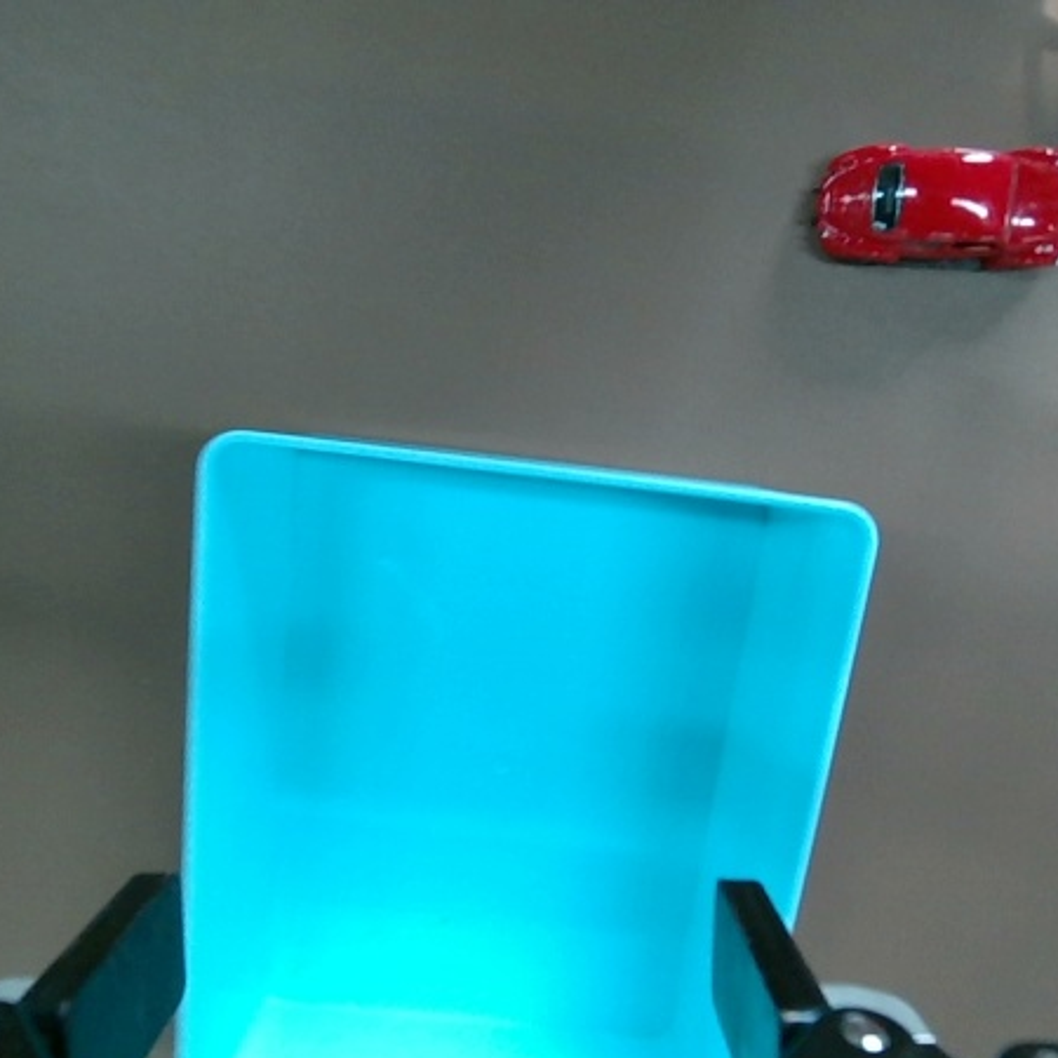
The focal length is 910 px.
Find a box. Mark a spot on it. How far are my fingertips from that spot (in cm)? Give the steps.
Where the fingertips would meet: at (456, 899), depth ≈ 16.4 cm
Box: at (511, 779), depth ≈ 45.1 cm
Ahead = object depth − fingertip depth = 45.1 − 16.4 = 28.7 cm
Right of the fingertips ≈ 0.8 cm
Down from the fingertips ≈ 4.5 cm
Total distance = √(ahead² + right² + down²) = √(28.7² + 0.8² + 4.5²) = 29.1 cm
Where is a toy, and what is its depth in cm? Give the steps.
Location: (951, 205)
Opposite edges: (945, 263), (948, 148)
Size in the image = √((948 − 945)² + (263 − 148)²) = 115 px
Real size ≈ 4.4 cm
Distance from the camera = focal length × real size ÷ size in the image = 910 × 4.4 ÷ 115 = 34.8 cm
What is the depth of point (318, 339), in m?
0.399
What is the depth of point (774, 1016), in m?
0.113
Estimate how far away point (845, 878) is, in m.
0.463
